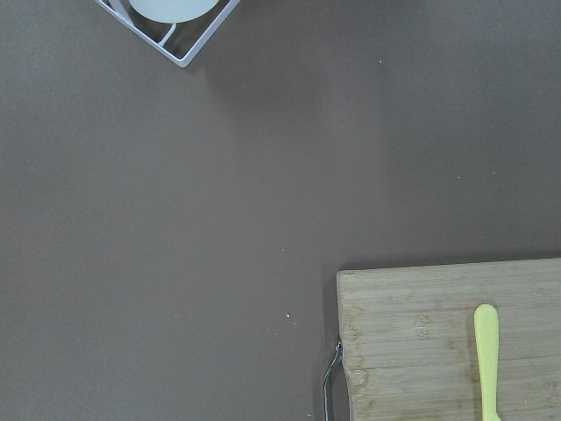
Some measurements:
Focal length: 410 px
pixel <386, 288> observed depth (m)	0.364
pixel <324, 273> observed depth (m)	0.377
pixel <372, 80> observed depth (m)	0.395
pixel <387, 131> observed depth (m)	0.391
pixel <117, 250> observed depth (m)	0.369
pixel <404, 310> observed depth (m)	0.363
